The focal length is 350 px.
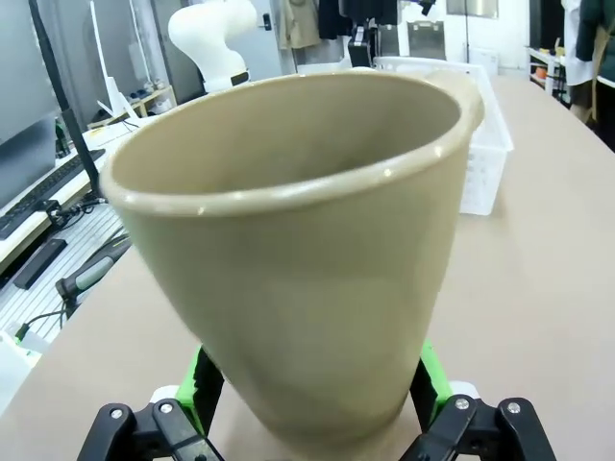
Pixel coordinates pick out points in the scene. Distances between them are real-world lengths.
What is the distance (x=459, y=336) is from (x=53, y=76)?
699 mm

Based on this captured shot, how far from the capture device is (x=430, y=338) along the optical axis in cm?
20.2

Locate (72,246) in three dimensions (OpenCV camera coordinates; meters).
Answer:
(-0.513, 0.005, 0.631)

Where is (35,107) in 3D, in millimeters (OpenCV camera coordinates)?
(-1938, -966, 1762)

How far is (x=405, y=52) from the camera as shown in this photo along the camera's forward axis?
332.5 cm

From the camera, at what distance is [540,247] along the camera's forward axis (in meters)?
0.248

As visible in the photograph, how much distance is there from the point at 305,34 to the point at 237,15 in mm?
3161

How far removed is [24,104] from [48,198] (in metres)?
1.809

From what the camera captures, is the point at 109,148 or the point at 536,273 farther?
the point at 109,148

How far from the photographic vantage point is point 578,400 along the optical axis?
143 millimetres

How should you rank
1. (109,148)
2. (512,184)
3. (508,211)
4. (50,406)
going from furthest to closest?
(109,148), (512,184), (508,211), (50,406)

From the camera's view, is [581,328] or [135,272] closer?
[581,328]

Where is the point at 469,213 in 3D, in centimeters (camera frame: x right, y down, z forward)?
(14.7, -2.8, 29.6)

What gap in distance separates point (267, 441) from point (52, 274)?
639 millimetres

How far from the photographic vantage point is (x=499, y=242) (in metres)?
0.260

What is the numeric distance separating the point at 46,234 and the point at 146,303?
0.668 metres

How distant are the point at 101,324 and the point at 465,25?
4.034 m

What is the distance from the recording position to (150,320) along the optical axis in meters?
0.246

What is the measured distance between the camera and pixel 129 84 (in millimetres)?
2932

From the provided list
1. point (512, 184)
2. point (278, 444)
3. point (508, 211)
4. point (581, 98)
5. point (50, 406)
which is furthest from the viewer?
point (581, 98)

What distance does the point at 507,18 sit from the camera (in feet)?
8.927

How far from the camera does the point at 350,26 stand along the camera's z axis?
128.18 inches

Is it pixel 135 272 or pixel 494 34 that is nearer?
pixel 135 272
